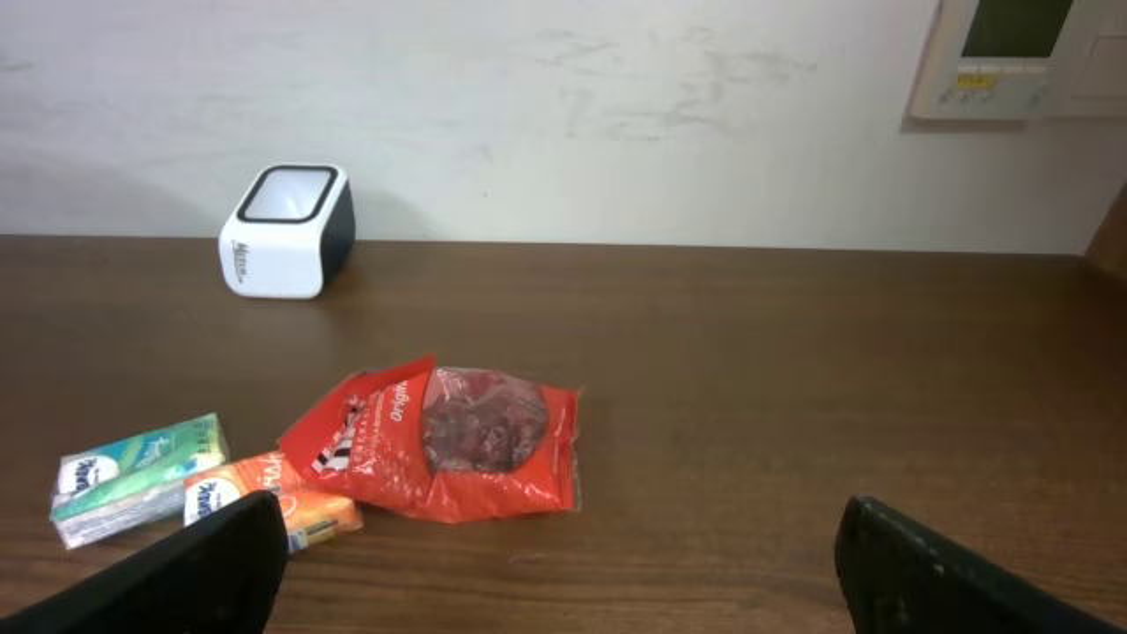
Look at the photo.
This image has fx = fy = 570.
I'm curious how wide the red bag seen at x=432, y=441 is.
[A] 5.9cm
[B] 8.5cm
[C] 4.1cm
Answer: B
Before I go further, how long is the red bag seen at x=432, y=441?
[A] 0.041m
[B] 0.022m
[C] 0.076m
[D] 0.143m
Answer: D
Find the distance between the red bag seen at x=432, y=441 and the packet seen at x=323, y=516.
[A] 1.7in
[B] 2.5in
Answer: B
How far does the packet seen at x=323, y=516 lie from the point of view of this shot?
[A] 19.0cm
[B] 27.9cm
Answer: B
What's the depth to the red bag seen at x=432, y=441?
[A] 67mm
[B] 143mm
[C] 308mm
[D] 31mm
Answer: C
